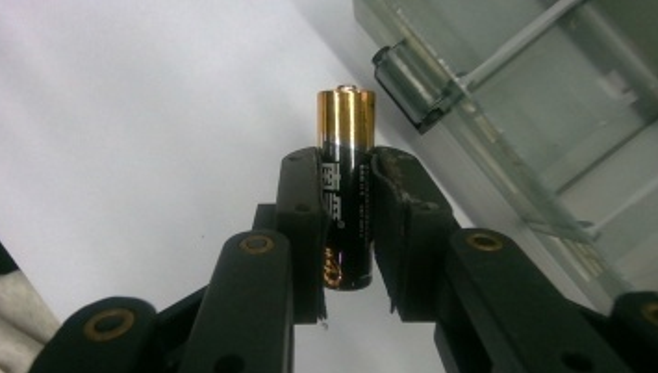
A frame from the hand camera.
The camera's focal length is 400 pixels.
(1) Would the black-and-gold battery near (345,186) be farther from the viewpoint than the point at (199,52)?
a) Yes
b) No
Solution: b
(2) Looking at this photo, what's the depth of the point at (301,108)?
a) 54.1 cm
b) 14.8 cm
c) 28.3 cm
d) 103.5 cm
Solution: b
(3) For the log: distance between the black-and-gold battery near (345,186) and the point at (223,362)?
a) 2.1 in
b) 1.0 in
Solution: a
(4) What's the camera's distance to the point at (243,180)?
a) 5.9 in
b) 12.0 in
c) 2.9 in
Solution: a
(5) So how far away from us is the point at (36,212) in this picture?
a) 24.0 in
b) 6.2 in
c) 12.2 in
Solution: b
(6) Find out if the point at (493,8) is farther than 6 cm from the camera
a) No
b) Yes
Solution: b
